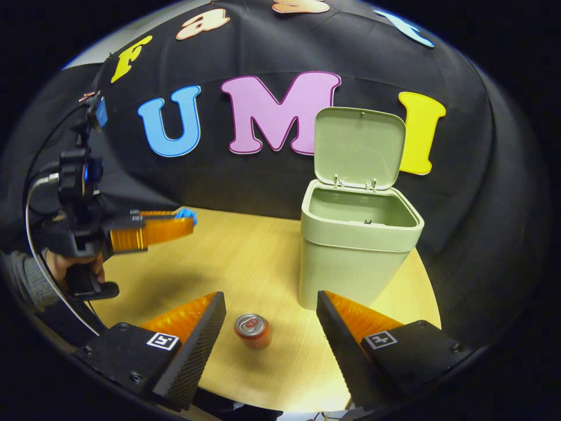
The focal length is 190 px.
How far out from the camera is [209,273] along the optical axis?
0.486m

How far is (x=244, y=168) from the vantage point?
2.057 ft

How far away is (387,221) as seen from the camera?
15.32 inches

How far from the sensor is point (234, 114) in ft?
1.621

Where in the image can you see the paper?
[186, 214]

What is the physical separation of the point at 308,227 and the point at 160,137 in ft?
2.232

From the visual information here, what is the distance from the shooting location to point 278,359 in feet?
0.820

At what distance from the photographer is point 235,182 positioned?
0.680 metres

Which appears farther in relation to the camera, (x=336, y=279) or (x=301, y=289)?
(x=301, y=289)

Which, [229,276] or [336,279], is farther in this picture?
[229,276]

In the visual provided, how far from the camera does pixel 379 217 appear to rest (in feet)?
1.385

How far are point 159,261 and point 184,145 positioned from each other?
1.556ft

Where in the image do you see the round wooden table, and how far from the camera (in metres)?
(241, 263), 0.532 metres

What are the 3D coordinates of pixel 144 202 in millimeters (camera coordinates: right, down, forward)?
(-719, -55, 808)

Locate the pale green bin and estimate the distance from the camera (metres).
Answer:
(357, 248), 0.243 metres

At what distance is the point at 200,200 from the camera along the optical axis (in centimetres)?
80.0

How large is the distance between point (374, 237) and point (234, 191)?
0.588m

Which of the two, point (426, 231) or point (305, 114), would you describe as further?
point (426, 231)

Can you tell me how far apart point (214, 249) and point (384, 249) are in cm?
52.3

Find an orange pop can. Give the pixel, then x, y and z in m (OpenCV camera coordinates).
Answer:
[253, 330], at (-0.039, 0.207, 0.231)

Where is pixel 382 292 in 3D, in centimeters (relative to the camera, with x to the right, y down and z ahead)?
(27.0, 23.8, 39.5)
